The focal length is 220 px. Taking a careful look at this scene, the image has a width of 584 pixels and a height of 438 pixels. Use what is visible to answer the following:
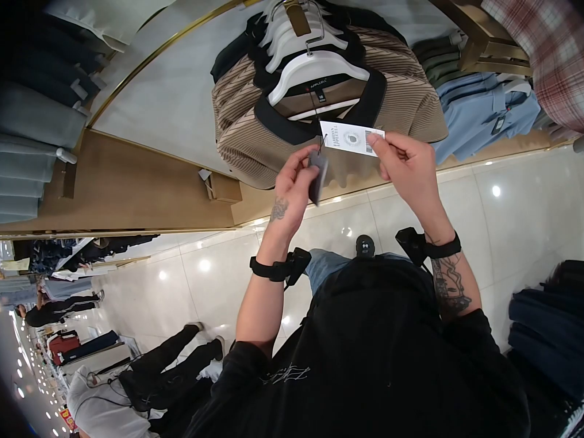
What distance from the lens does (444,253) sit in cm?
27.1

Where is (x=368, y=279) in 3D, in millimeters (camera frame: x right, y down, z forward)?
(158, 126, 433)

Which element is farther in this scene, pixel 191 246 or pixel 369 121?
pixel 191 246

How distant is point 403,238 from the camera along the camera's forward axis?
32.2 cm

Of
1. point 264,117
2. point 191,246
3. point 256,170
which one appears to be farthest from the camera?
point 191,246

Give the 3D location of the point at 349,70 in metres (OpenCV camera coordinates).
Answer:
(0.075, -0.211, 0.258)

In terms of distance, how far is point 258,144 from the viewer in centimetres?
44.8

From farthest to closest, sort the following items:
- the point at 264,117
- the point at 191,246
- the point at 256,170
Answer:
the point at 191,246 > the point at 256,170 > the point at 264,117

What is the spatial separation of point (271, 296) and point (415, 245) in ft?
0.817

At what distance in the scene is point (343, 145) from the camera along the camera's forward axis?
1.059ft

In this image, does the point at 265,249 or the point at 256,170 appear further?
the point at 256,170

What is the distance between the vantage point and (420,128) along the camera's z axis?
0.462m

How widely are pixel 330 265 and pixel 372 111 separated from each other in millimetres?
489

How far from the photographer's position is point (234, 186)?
4.854 feet

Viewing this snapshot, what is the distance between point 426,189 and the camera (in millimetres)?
250

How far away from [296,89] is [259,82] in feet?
0.242

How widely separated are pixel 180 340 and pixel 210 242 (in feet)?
2.957

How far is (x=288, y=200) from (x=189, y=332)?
1.923m

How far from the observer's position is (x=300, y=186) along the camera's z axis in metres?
0.325

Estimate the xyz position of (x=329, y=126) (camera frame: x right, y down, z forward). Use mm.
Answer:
(54, -139, 309)

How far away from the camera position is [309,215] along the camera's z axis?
1511 millimetres

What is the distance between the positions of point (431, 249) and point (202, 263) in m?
1.787
